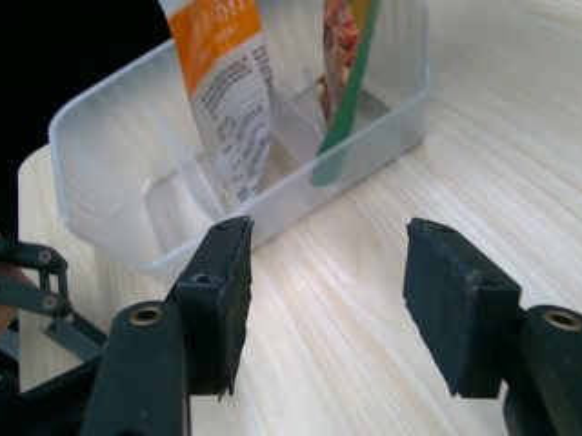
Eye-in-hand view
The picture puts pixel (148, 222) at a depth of 32 centimeters.
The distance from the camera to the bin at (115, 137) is 31 centimeters.
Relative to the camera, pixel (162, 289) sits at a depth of 28 centimeters.
